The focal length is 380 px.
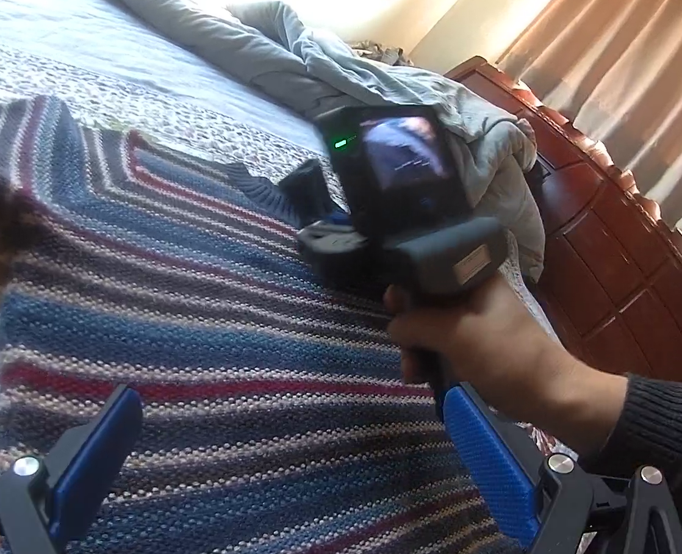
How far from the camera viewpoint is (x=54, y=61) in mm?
356

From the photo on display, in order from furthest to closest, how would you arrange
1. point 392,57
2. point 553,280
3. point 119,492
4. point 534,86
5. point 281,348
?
1. point 392,57
2. point 534,86
3. point 553,280
4. point 281,348
5. point 119,492

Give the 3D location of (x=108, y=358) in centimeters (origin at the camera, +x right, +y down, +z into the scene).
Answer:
(-11.7, 4.2, 16.1)

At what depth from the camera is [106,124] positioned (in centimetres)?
33.2

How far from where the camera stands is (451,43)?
5.888 feet

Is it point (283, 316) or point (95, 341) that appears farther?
point (283, 316)

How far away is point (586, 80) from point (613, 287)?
0.854 meters

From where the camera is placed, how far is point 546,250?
1161 mm

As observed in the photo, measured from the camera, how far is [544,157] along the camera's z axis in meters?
1.259

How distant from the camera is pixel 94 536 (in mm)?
101

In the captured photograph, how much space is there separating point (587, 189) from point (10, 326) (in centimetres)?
149.8

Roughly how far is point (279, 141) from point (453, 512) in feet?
1.937

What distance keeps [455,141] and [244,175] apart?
0.686m

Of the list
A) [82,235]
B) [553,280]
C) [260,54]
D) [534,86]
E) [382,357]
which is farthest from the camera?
[534,86]

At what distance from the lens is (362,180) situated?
0.676ft

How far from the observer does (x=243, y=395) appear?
200 mm

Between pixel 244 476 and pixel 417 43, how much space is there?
2.446 m

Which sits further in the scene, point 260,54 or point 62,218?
point 260,54

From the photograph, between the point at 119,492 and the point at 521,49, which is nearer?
the point at 119,492

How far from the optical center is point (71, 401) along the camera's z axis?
0.132 metres

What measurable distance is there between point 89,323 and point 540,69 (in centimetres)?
175.3

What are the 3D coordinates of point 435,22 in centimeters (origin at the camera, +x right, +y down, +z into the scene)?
(64.4, -158.1, 190.9)

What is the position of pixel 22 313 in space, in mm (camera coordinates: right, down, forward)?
(-157, 18, 136)
